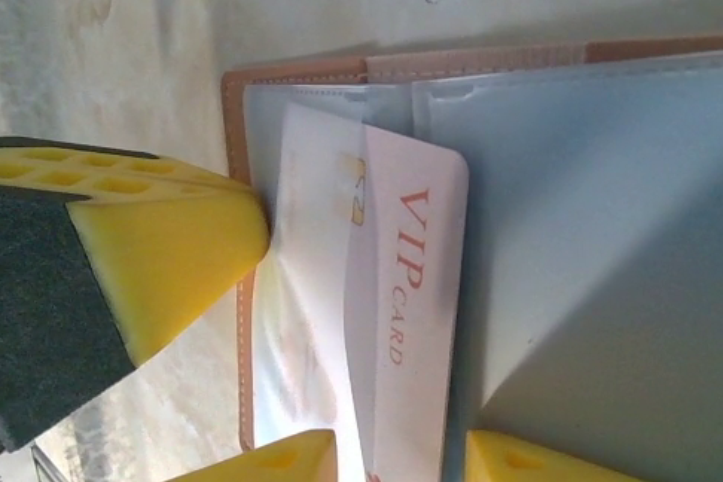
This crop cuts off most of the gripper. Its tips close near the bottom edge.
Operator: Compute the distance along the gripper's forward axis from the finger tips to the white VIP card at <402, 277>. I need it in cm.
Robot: 2 cm
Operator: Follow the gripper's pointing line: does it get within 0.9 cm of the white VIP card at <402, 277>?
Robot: no
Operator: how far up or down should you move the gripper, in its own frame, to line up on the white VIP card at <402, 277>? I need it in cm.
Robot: 2 cm up
